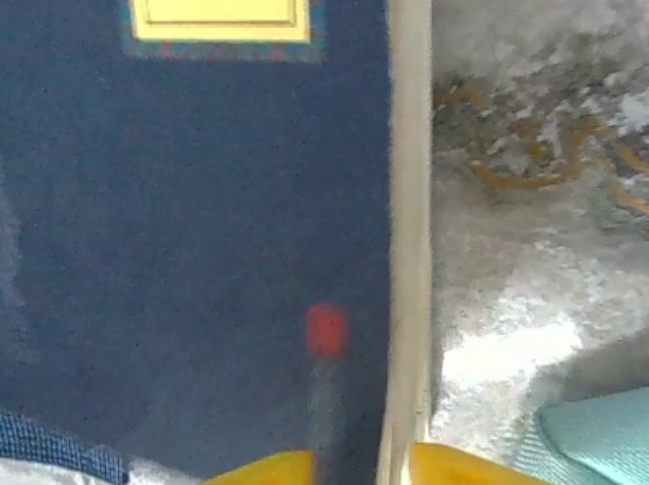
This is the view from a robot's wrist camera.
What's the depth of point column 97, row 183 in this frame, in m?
0.118 m
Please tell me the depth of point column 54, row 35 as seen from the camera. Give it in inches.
4.1 in
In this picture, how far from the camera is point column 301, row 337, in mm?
121 mm
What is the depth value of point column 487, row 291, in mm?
113 mm
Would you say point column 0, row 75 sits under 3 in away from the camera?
no
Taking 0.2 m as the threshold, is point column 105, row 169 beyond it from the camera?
no
